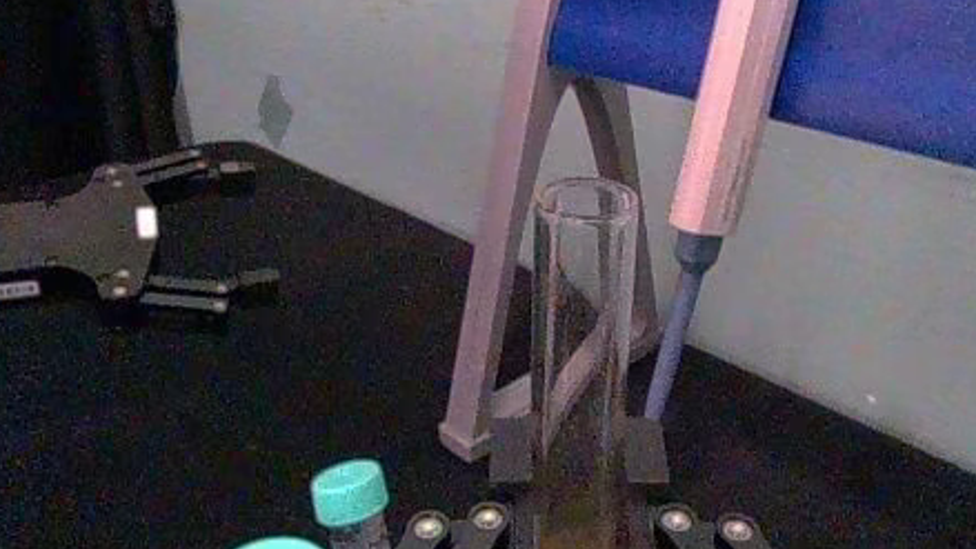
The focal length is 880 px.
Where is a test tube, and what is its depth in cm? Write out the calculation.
Pixel: (563, 323)
Edge pixels: (531, 397), (622, 402)
Size in pixels = √((622 − 531)² + (402 − 397)²) = 91 px
Physical size ≈ 1.4 cm
Distance from the camera = focal length × physical size ÷ size in pixels = 880 × 1.4 ÷ 91 = 13.5 cm
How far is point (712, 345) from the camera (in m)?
0.550
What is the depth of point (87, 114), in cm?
100.6
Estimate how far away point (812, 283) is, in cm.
49.0
